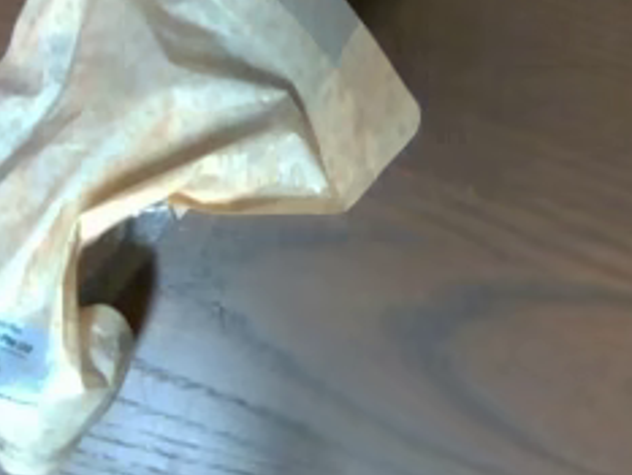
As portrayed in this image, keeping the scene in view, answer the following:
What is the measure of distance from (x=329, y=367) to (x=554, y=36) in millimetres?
154

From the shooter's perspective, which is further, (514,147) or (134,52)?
(514,147)

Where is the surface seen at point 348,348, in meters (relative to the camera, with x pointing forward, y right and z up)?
(0.341, 0.013, -0.042)

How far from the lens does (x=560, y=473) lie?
0.35 m

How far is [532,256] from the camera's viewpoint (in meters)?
0.34

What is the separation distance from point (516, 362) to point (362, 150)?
12.3 cm

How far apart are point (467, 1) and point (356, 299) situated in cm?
12.2

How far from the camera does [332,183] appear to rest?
283 mm

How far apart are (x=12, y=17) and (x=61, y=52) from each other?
0.100ft

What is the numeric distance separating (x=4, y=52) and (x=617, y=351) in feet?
0.85

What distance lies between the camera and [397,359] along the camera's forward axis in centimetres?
34.3

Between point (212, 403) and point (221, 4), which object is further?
point (212, 403)

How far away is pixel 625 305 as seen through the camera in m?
0.34

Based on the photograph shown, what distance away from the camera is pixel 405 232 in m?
0.34

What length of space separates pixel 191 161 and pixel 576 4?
0.16m

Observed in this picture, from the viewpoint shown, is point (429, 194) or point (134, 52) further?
point (429, 194)

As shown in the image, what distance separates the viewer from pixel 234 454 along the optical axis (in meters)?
0.34

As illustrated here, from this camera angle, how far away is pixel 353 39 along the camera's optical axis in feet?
0.91

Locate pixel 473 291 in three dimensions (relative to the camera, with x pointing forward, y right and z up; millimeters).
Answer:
(341, 61, -20)

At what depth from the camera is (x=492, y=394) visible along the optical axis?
0.34m

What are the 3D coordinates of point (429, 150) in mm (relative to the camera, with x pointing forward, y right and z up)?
(334, 44, 34)
